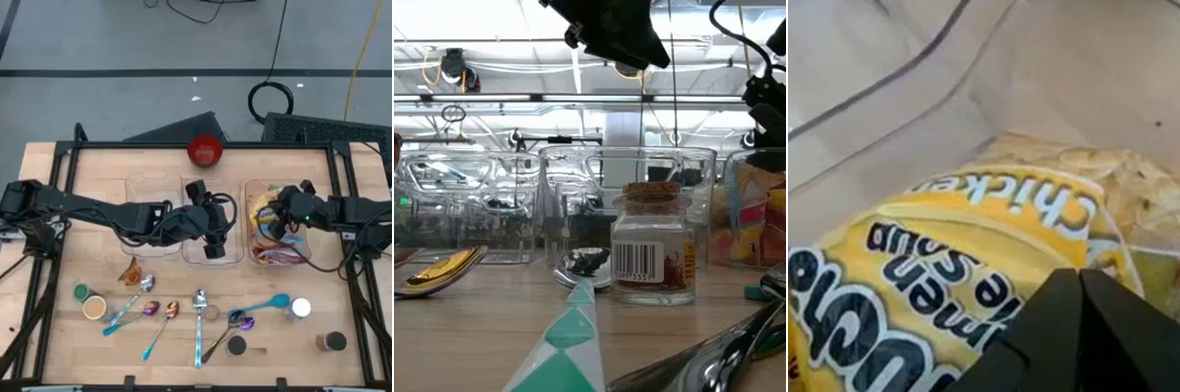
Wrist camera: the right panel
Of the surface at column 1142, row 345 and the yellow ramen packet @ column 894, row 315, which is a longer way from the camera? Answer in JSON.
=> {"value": "yellow ramen packet @ column 894, row 315"}
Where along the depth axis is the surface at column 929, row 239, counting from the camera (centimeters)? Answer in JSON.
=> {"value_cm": 11.2}
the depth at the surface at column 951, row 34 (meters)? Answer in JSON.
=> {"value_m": 0.248}
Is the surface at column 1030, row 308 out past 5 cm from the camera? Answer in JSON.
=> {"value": true}
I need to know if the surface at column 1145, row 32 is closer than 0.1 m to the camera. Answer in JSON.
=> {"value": false}
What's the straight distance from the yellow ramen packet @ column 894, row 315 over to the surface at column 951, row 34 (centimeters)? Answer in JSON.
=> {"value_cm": 17.2}
